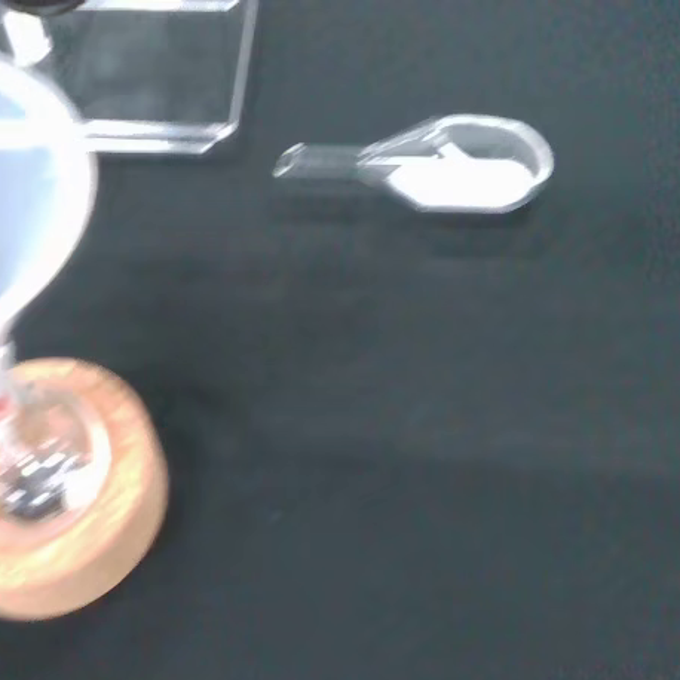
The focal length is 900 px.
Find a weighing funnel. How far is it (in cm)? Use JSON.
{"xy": [456, 167], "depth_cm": 36.6}
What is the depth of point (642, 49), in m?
0.41
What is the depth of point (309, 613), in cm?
28.9
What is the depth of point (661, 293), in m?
0.34
